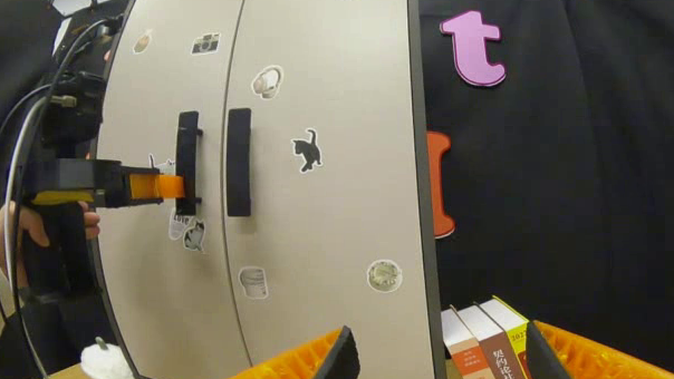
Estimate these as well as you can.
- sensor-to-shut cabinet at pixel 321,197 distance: 43.6 centimetres
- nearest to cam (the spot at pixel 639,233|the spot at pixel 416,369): the spot at pixel 416,369
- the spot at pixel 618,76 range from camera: 68.4 centimetres
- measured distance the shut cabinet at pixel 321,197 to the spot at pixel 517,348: 36.3 centimetres
